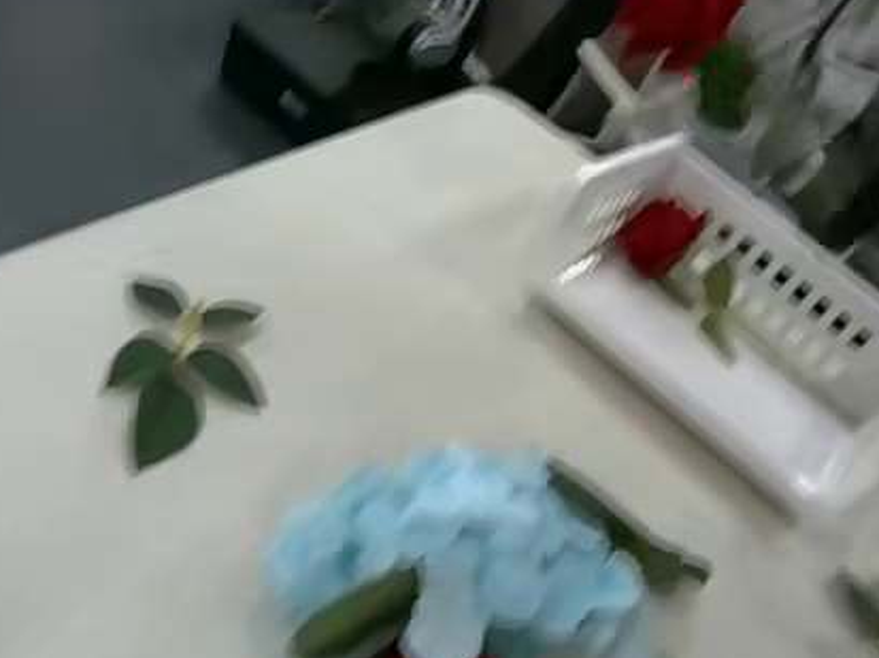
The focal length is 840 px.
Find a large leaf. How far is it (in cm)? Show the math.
Position in the image: (167, 418)
Edge pixels: (135, 421), (201, 421)
Span in pixels = 201 - 135 = 66 px
True span: about 3.9 cm
Depth = focal length * true span / span in pixels = 840 * 3.9 / 66 = 49.6 cm
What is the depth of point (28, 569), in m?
0.406
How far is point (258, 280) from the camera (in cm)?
62.4
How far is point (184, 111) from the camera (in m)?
2.166
